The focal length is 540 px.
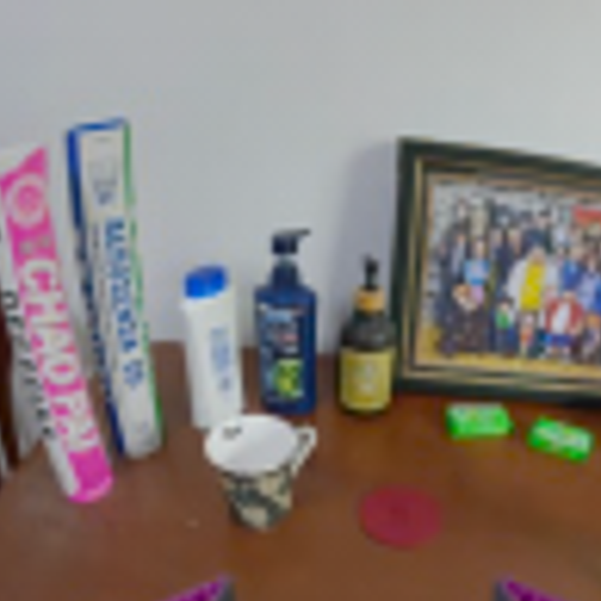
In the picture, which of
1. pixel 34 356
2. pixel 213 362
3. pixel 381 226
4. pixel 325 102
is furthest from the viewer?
pixel 381 226

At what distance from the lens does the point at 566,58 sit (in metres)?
0.636

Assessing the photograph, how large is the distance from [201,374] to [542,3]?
0.677 m

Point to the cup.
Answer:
[257,461]

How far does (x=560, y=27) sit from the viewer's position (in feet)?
2.033

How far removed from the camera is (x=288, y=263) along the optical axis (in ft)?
2.145

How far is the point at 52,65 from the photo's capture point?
751 mm

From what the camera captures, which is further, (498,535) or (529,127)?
(529,127)

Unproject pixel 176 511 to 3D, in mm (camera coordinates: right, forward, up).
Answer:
(-143, 562, -229)

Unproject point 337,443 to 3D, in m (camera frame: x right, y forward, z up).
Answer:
(0.046, 0.669, -0.179)

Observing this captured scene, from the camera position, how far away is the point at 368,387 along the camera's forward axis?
2.272 ft

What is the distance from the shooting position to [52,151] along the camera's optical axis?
2.662ft

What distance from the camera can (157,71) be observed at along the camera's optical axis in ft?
2.428

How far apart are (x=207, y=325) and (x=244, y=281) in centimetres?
22.5

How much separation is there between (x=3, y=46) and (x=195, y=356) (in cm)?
65.4

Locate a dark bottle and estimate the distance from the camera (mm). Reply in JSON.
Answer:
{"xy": [288, 325], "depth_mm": 663}

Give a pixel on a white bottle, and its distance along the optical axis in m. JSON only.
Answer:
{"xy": [213, 337], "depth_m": 0.653}

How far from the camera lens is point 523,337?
0.718 metres

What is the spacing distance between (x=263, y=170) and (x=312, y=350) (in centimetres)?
27.8
